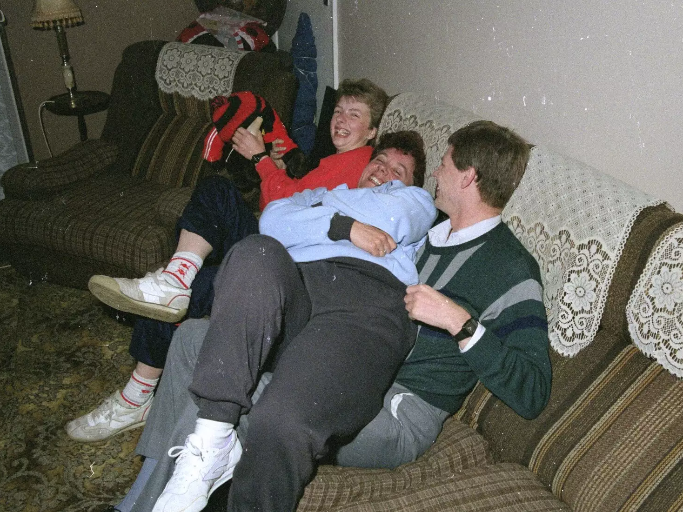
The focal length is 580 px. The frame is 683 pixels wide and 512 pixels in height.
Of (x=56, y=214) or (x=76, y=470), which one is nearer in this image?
(x=76, y=470)

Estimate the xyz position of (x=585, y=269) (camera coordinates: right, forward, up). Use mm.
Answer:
(571, 1355, -31)

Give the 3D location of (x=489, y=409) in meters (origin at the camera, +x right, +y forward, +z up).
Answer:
(0.39, 1.51, -0.40)

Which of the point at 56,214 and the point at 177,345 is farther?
the point at 56,214

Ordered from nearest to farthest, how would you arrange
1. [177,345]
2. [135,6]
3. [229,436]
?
[229,436]
[177,345]
[135,6]

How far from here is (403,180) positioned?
1894mm

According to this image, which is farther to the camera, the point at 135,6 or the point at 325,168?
the point at 135,6

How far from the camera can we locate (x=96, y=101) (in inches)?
142

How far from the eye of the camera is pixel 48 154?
3.98m

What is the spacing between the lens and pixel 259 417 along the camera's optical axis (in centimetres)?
119

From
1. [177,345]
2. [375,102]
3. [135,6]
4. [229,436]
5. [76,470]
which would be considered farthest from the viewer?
[135,6]

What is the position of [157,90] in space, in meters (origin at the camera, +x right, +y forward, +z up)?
(-0.98, 3.10, 0.88)

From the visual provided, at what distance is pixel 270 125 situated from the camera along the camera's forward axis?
7.60 feet

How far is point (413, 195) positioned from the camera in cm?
169

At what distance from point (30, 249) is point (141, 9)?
2.05m

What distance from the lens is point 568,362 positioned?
1402mm

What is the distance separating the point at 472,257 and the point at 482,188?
0.65 ft

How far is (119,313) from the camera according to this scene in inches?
100

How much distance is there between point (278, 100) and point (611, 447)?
210 centimetres

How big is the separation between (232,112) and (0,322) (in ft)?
4.55

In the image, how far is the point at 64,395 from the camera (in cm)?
210

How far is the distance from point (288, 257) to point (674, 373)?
2.91 ft

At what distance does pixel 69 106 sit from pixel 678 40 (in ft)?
10.8
